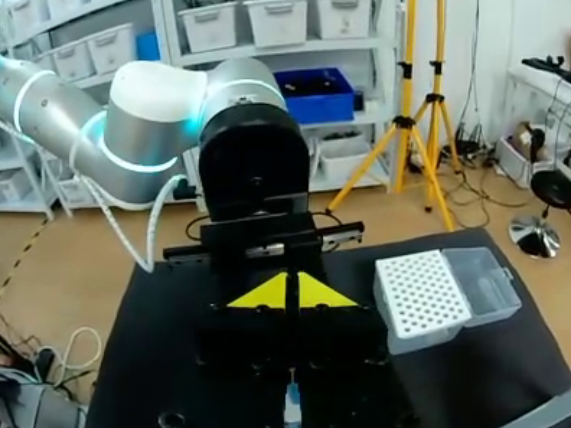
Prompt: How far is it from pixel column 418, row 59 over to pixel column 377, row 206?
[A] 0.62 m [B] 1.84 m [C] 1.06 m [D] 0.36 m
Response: C

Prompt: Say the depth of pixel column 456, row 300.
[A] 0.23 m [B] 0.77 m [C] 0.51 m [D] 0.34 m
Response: D

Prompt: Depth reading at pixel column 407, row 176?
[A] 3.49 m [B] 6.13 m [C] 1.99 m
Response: C

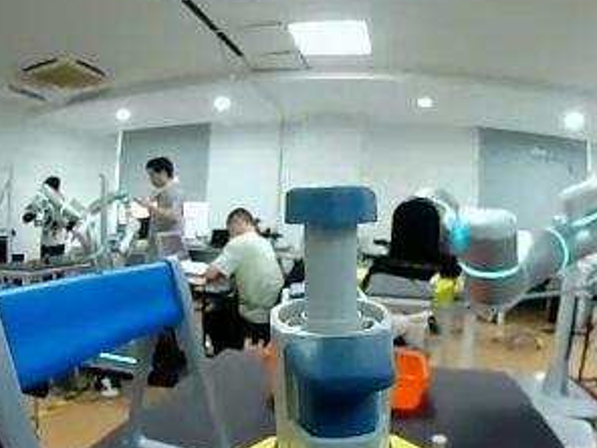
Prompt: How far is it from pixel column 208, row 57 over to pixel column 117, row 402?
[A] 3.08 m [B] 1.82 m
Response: A

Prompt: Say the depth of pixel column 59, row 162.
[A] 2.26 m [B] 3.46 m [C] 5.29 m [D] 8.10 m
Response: C

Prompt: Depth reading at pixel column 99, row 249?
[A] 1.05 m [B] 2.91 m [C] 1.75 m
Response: B

